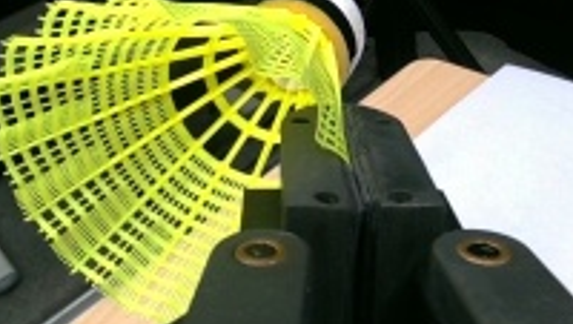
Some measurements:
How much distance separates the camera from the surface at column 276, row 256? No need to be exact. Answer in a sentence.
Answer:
The z-distance from the camera to the surface at column 276, row 256 is 8 centimeters.
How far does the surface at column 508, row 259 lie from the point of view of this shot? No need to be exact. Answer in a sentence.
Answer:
The distance between the lens and the surface at column 508, row 259 is 7 centimeters.
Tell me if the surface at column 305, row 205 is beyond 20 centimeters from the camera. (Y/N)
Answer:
N
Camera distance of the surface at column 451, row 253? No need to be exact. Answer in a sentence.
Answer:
Seen from the camera, the surface at column 451, row 253 lies at a depth of 7 centimeters.
